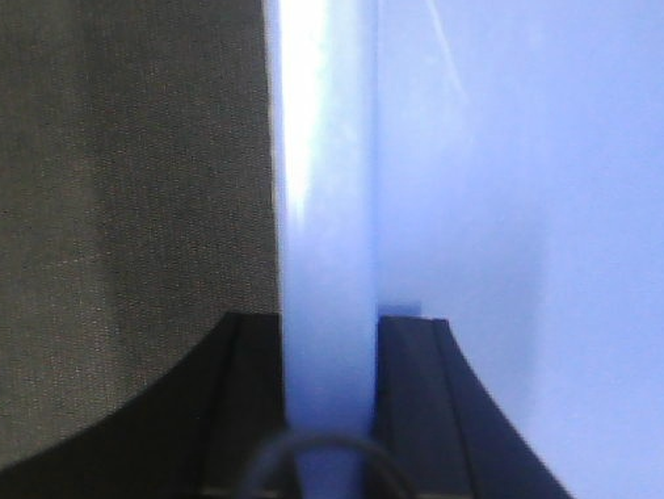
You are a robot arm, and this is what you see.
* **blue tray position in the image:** (571,197)
